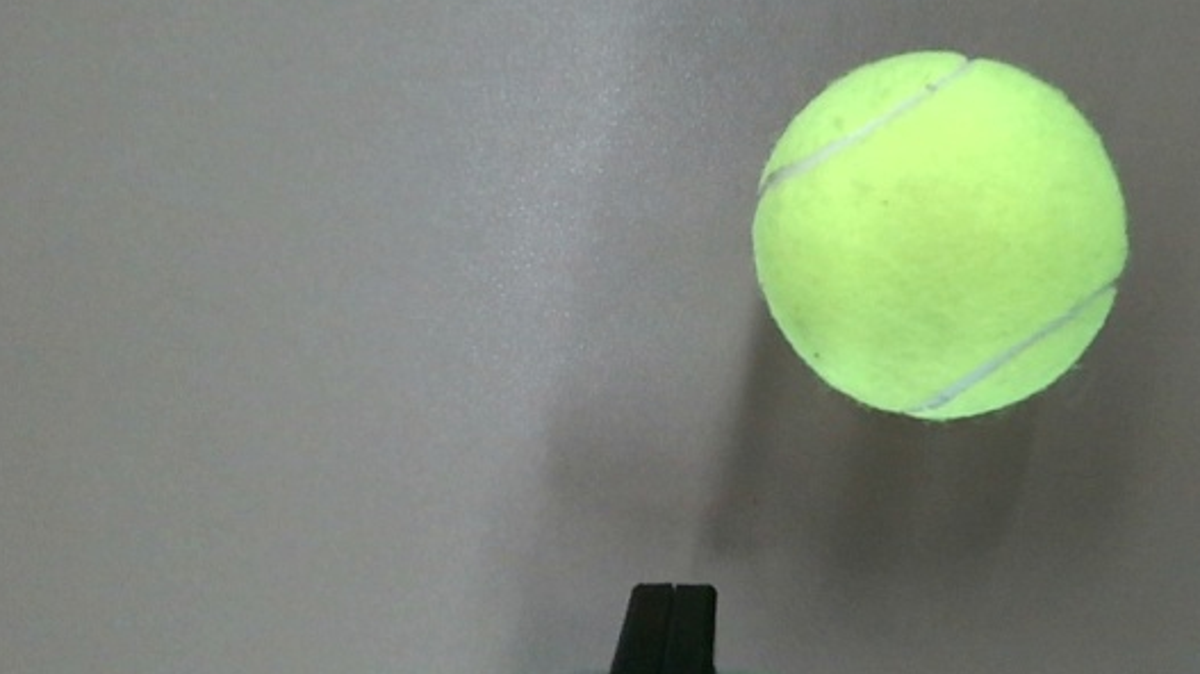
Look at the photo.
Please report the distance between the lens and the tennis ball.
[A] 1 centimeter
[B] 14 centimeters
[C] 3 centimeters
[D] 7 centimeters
B

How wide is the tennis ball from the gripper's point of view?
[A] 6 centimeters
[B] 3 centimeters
A

